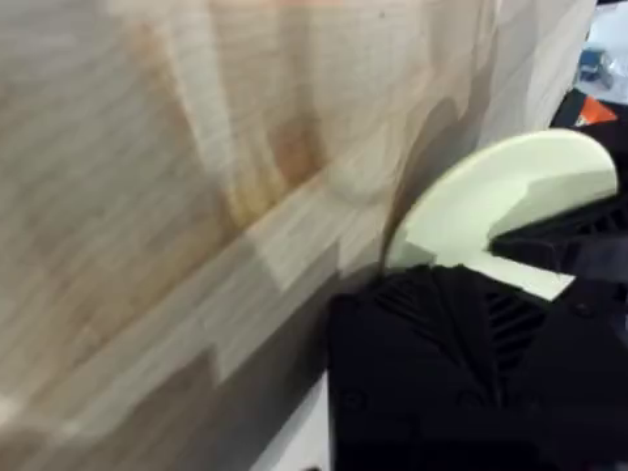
The offset in depth of the plate at x=493, y=196 relative to the point at x=89, y=203 is 12.5 cm.
Of the point at x=72, y=364 and the point at x=308, y=274, the camera is farther from the point at x=308, y=274.
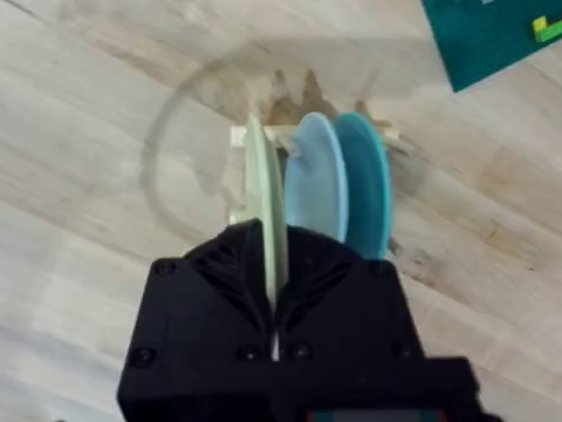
Of the light blue plate at x=314, y=176 and the teal plate at x=365, y=176, the camera is farther from the light blue plate.
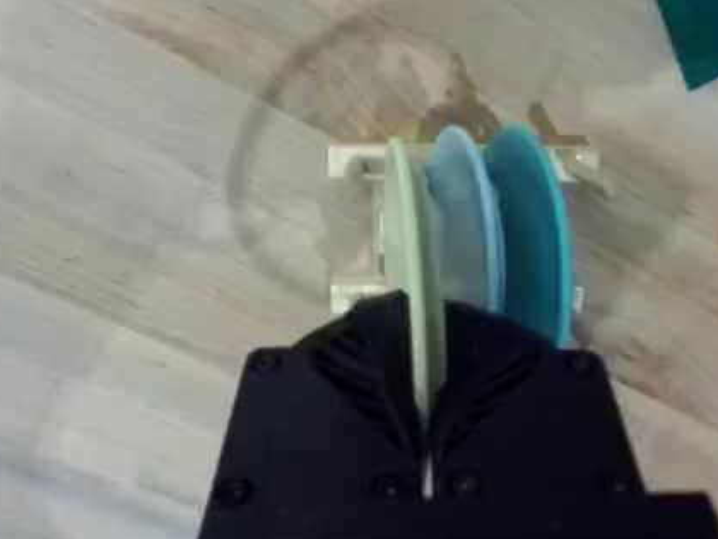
Of the teal plate at x=537, y=228 and the point at x=5, y=72, the camera is farther from the point at x=5, y=72.
